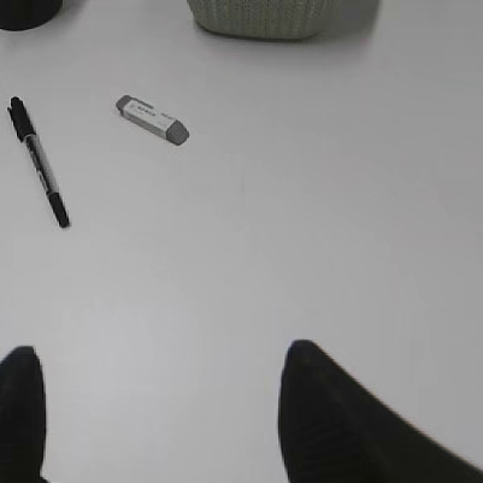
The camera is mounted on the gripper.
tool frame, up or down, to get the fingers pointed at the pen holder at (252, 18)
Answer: up
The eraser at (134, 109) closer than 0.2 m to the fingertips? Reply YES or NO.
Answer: NO
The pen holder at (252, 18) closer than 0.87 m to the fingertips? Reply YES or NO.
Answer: YES
